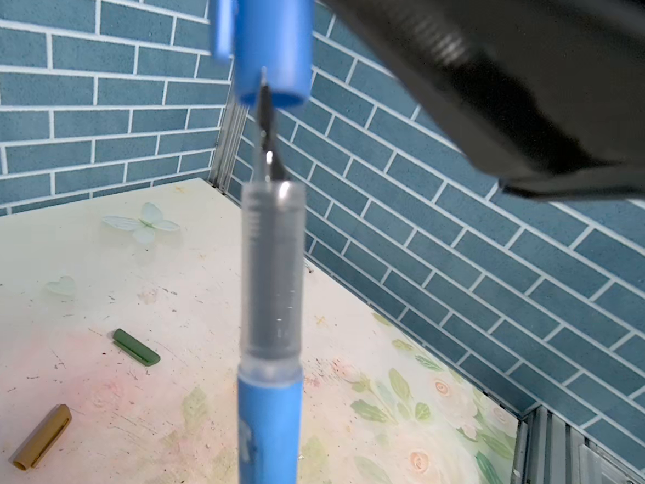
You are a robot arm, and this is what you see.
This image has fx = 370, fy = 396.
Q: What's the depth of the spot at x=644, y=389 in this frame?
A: 58.2 centimetres
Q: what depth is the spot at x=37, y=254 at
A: 42.2 centimetres
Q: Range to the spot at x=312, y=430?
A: 40.5 centimetres
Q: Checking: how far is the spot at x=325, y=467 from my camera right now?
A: 37.5 centimetres
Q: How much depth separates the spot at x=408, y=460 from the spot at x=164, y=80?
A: 15.8 centimetres
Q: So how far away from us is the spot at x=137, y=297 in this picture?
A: 44.2 centimetres
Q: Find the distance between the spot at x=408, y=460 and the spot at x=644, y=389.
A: 38.1 centimetres
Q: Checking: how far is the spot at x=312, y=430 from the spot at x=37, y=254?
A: 40.2 centimetres
